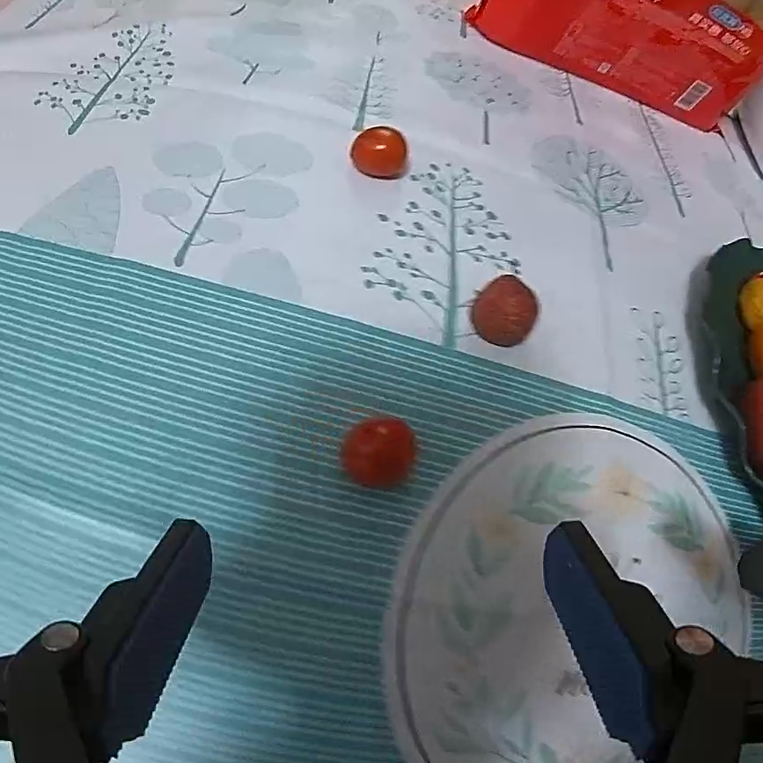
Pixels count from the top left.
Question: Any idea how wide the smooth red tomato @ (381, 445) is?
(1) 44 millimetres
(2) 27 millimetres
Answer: 2

